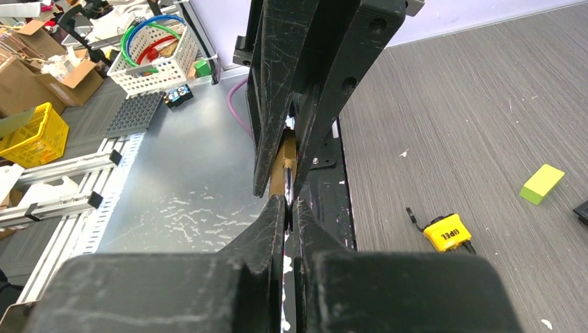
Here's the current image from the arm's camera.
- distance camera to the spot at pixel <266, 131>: 6.4 inches.
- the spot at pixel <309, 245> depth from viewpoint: 3.3 inches.
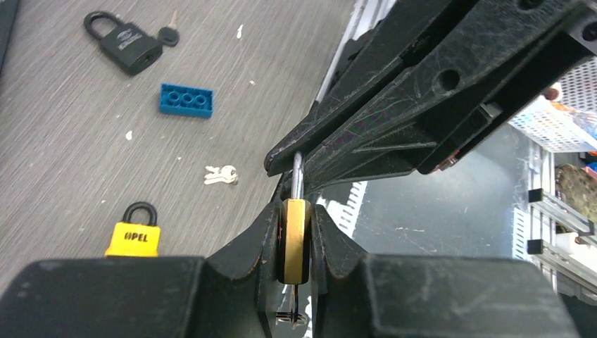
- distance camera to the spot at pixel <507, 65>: 4.4 inches.
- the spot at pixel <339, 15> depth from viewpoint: 22.6 inches.
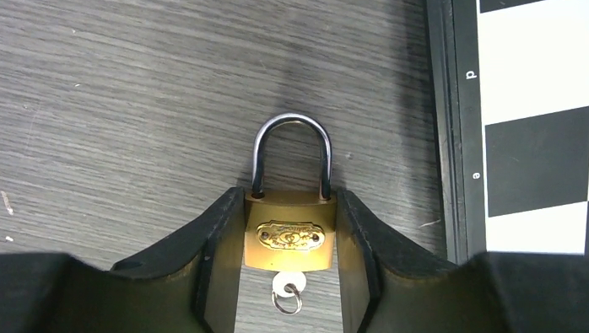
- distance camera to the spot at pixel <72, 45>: 5.2 inches.
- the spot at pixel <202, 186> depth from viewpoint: 5.9 inches.
